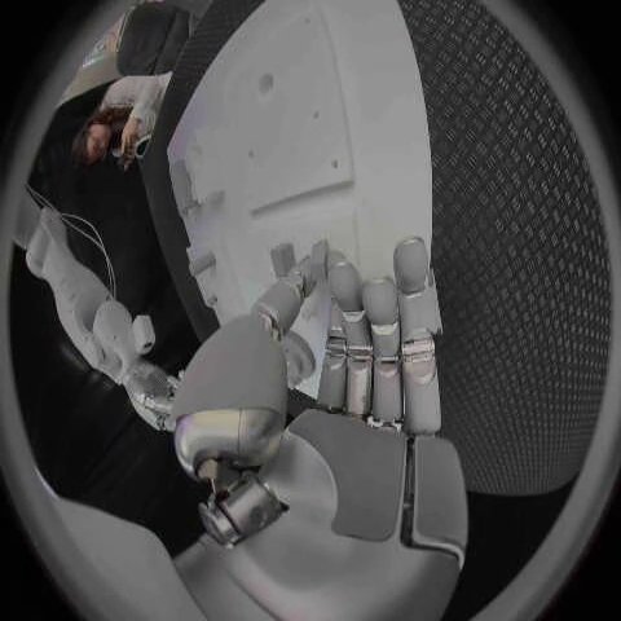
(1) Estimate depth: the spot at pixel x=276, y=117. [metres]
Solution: 0.104 metres
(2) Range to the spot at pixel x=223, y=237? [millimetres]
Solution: 206 millimetres
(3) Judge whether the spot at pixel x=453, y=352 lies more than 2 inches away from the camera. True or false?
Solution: true
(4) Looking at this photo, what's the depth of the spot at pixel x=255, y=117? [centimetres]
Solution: 11.1 centimetres
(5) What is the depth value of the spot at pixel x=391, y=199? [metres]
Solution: 0.100 metres
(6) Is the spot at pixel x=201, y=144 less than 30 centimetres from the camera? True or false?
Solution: true
